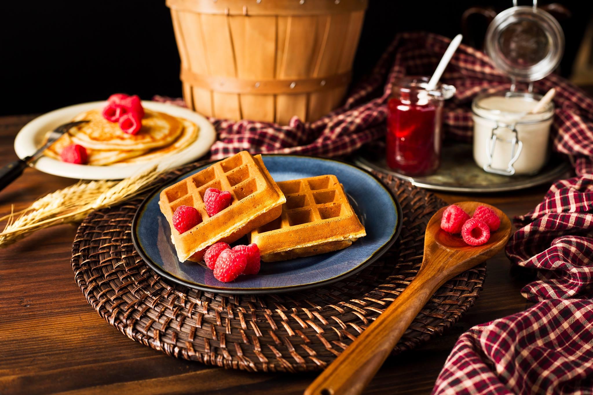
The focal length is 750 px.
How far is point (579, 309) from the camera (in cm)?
54.2
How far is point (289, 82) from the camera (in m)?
0.827
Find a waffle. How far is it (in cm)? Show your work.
Location: (232, 218)
Edge pixels: (171, 228), (272, 179)
Size in pixels = √((272 − 171)² + (228 − 179)²) = 112 px
True size ≈ 9.2 cm
Distance = focal length × true size / size in pixels = 750 × 9.2 / 112 = 61.6 cm
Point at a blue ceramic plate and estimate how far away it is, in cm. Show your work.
Location: (286, 271)
Edge pixels: (141, 255), (400, 214)
Size in pixels = √((400 − 141)² + (255 − 214)²) = 262 px
True size ≈ 21.0 cm
Distance = focal length × true size / size in pixels = 750 × 21.0 / 262 = 60.1 cm
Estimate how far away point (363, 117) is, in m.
0.831
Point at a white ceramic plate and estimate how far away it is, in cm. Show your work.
Location: (106, 173)
Edge pixels: (14, 146), (215, 137)
Size in pixels = √((215 − 14)² + (146 − 137)²) = 201 px
True size ≈ 21.4 cm
Distance = focal length × true size / size in pixels = 750 × 21.4 / 201 = 79.9 cm
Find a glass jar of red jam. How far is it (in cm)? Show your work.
Location: (415, 125)
Edge pixels: (410, 175), (420, 77)
Size in pixels = √((420 − 410)² + (175 − 77)²) = 99 px
True size ≈ 10.0 cm
Distance = focal length × true size / size in pixels = 750 × 10.0 / 99 = 75.8 cm
